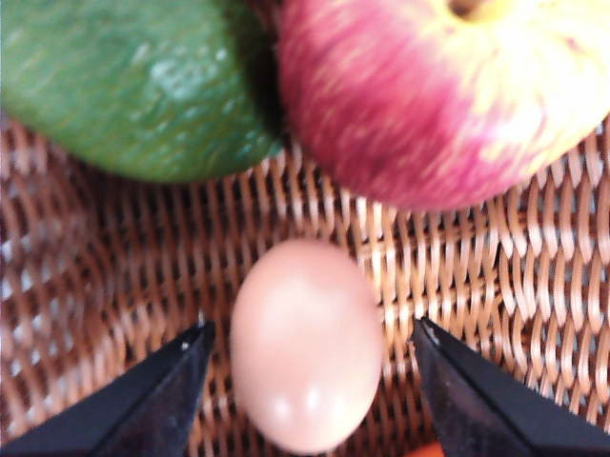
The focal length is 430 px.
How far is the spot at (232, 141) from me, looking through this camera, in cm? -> The camera is 10.0 centimetres from the spot at (232, 141).
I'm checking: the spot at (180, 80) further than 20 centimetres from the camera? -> no
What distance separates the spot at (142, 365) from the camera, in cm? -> Somewhere near 9.7 centimetres.
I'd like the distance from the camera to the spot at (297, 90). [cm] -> That's 8.2 centimetres.
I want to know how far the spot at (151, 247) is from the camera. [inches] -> Roughly 5.4 inches.
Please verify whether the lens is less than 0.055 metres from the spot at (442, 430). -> no
